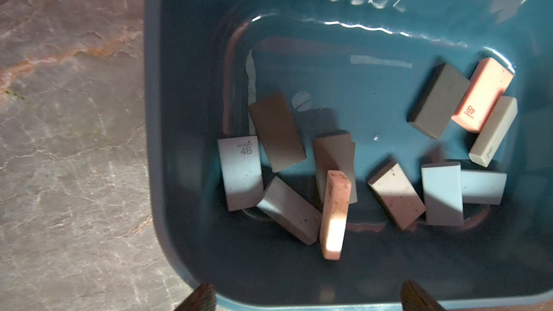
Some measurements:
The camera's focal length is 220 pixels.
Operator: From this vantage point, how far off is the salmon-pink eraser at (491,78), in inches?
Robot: About 6.1 inches
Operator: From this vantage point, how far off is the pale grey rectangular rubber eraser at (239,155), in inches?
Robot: About 5.5 inches
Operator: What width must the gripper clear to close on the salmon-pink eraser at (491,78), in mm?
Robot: About 24 millimeters
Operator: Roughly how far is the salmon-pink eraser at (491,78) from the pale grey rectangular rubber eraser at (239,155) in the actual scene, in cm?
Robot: About 18.4 centimeters
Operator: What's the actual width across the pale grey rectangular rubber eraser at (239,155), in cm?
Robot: About 2.4 centimeters
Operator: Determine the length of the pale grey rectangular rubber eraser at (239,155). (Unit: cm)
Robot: About 4.4 centimeters
